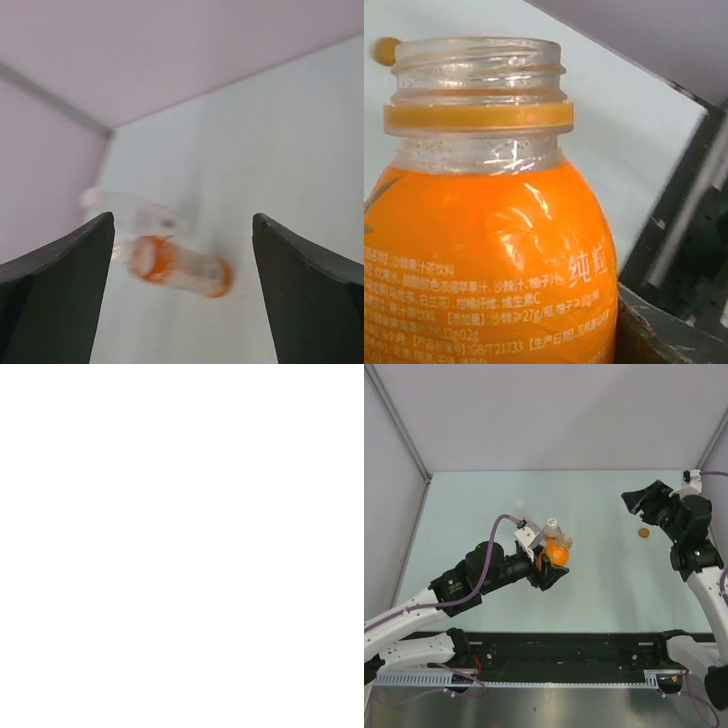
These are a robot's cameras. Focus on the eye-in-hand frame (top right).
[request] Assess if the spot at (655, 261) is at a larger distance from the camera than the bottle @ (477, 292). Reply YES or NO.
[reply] YES
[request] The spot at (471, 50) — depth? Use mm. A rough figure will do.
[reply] 90mm
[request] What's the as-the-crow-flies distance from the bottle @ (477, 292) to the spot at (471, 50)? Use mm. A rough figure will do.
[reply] 44mm
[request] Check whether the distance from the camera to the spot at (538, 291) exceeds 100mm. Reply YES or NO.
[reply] NO
